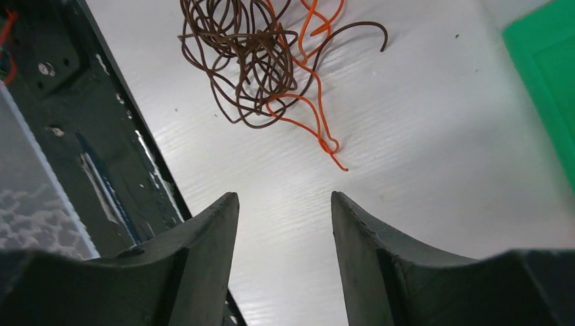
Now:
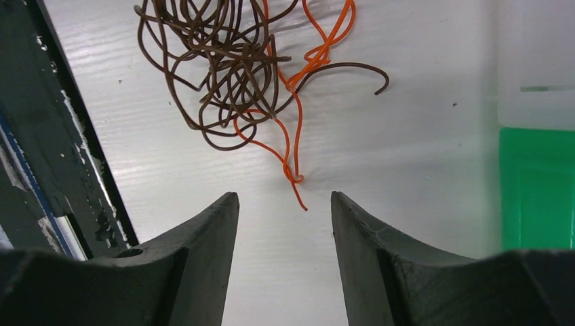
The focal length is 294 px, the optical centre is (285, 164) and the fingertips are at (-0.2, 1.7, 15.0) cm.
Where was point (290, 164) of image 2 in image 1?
[324, 138]
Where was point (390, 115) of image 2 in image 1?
[400, 65]
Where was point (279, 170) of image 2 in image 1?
[316, 145]
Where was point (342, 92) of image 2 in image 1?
[353, 61]
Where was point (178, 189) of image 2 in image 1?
[234, 187]
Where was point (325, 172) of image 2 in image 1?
[357, 136]
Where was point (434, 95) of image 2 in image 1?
[435, 34]
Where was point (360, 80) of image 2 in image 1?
[365, 45]
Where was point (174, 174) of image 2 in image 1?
[229, 174]
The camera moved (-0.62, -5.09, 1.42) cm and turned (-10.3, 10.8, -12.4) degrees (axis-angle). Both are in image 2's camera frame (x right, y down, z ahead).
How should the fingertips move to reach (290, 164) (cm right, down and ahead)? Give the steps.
Match in image 1: (324, 138)
Lens distortion: small
With the camera's turn undone = (324, 138) rotated by (10.3, -10.8, 12.4) degrees = (280, 87)
Shift in y = 87 - 164 = -77 px
Pixels from centre = 87 - 164 = -77 px
Depth = (focal length * move down - pixels from centre * move ahead) / shift = (294 * (-5.09) - (-77) * 1.42) / (-77) = (-1496.46 - (-109.34)) / (-77) = -1387.12 / (-77) = 18.0 cm
Right of the camera = (x - centre x) * depth / focal length = (290 - 285) * 18.0 / 294 = 0.3 cm
Down from the camera = (y - centre y) * depth / focal length = (164 - 164) * 18.0 / 294 = 0.0 cm
From the fingertips = (right, down, depth) - fingertips = (0.3, 0.0, 18.0) - (-0.2, 1.7, 15.0) = (0.5, -1.7, 3.0) cm
Between the fingers? no
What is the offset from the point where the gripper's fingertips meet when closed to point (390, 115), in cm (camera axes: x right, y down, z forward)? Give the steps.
Match in image 1: (400, 65)
Lens distortion: small
With the camera's turn undone = (400, 65) rotated by (10.3, -10.8, 12.4) degrees = (370, 33)
Shift in y = 33 - 115 = -82 px
Pixels from centre = 33 - 164 = -131 px
Depth = (focal length * move down - pixels from centre * move ahead) / shift = (294 * (-5.09) - (-131) * 1.42) / (-82) = (-1496.46 - (-186.02)) / (-82) = -1310.44 / (-82) = 16.0 cm
Right of the camera = (x - centre x) * depth / focal length = (390 - 285) * 16.0 / 294 = 5.7 cm
Down from the camera = (y - centre y) * depth / focal length = (115 - 164) * 16.0 / 294 = -2.7 cm
From the fingertips = (right, down, depth) - fingertips = (5.7, -2.7, 16.0) - (-0.2, 1.7, 15.0) = (5.9, -4.4, 1.0) cm
Between the fingers? no
